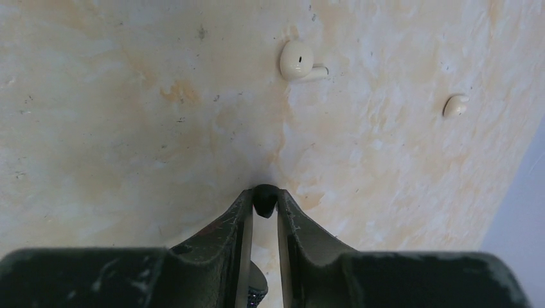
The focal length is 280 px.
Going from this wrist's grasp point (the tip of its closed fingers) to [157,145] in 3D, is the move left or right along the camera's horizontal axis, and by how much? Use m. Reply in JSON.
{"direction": "left", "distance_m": 0.045}

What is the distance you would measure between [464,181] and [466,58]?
181mm

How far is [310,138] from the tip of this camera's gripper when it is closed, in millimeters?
43

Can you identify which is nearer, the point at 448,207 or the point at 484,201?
the point at 448,207

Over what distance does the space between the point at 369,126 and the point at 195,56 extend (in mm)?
126

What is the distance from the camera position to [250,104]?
133 mm

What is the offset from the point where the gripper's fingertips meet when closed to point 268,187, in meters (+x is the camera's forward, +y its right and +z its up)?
(0.004, 0.002, 0.003)

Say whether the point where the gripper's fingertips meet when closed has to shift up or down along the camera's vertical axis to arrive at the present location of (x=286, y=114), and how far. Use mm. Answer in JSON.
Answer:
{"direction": "up", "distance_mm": 42}

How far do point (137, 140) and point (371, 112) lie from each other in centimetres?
14.2

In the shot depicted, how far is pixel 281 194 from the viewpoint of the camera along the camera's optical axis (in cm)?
13.3

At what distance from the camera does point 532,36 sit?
0.880 feet

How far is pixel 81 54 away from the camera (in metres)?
0.091

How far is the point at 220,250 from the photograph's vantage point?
2.70 inches

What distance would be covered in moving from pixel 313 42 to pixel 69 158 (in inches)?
4.59

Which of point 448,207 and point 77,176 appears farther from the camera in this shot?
point 448,207

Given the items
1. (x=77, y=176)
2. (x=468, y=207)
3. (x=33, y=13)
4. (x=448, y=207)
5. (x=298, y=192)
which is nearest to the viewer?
(x=33, y=13)

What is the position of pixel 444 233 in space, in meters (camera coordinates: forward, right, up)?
(0.383, 0.239, -0.109)

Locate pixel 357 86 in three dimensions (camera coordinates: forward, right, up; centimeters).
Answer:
(16.7, 5.1, 4.2)

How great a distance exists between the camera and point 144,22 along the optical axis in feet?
0.317

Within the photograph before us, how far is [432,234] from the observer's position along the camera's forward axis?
354mm

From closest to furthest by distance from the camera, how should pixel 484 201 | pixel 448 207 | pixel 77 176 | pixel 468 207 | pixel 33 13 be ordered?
pixel 33 13
pixel 77 176
pixel 448 207
pixel 468 207
pixel 484 201

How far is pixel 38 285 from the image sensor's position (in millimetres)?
31

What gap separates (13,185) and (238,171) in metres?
0.088

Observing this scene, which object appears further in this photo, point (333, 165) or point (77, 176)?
point (333, 165)

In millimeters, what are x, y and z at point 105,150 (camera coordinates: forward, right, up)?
(107, -65, 2)

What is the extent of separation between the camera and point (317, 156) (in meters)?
0.174

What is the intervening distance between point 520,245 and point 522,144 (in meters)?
0.226
